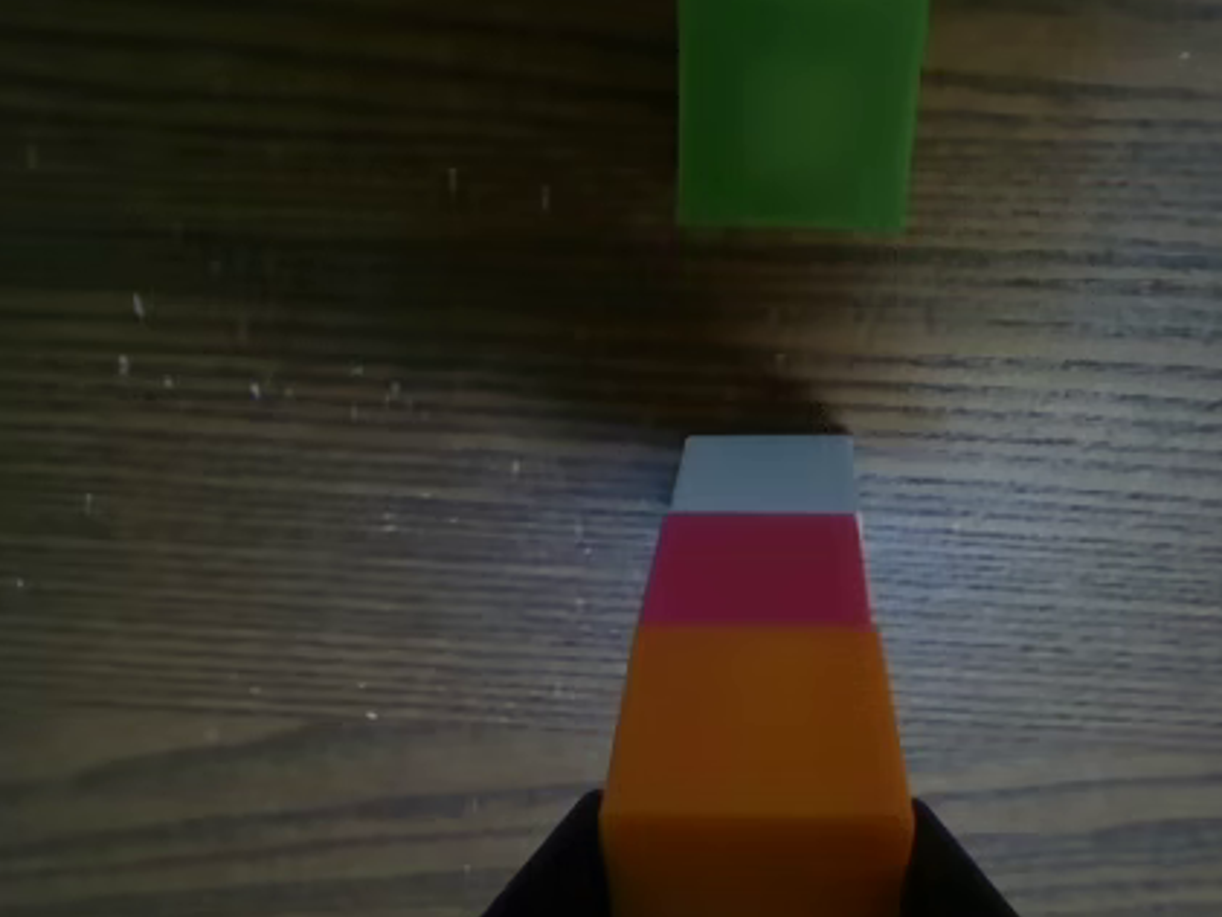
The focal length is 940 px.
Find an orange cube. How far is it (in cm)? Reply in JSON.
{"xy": [759, 767], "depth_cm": 8.3}
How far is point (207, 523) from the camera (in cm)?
15.6
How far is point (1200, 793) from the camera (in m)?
0.176
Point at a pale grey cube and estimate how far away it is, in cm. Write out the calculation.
Position in the image: (767, 480)
Edges: (677, 475), (854, 475)
Size in the image = 854 - 677 = 177 px
Real size ≈ 2.5 cm
Distance = focal length × real size / size in the image = 940 × 2.5 / 177 = 13.3 cm
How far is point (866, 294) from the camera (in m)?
0.135
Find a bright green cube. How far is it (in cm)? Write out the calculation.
Position in the image: (805, 100)
Edges: (680, 107), (915, 107)
Size in the image = 915 - 680 = 235 px
Real size ≈ 2.5 cm
Distance = focal length × real size / size in the image = 940 × 2.5 / 235 = 10.0 cm
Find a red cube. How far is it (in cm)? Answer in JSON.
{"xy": [759, 573], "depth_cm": 11.0}
